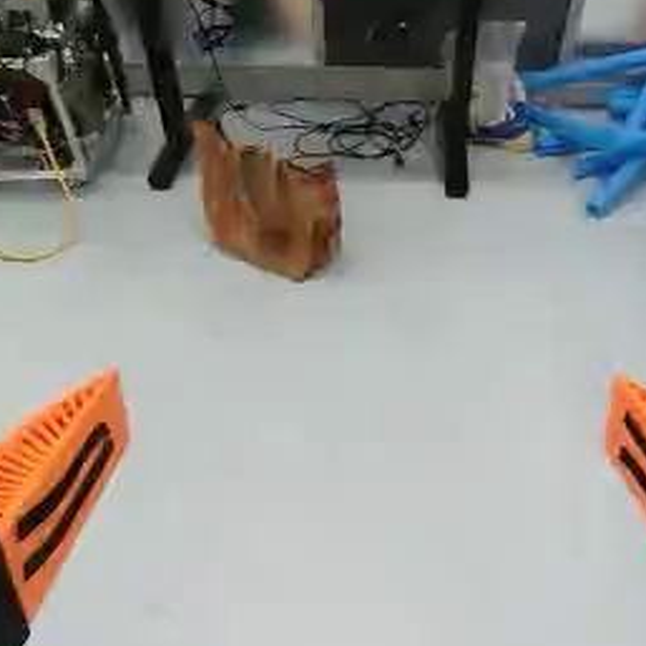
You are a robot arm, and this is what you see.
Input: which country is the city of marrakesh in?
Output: marrakesh is in morocco.
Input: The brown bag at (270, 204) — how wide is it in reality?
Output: About 0.37 meters.
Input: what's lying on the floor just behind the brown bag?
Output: a tangle of black cables is lying on the floor behind the brown bag.
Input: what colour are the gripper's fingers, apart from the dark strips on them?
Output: the gripper's fingers are orange.
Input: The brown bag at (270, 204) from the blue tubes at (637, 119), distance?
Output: About 1.13 meters.
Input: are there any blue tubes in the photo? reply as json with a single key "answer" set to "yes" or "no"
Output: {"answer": "yes"}
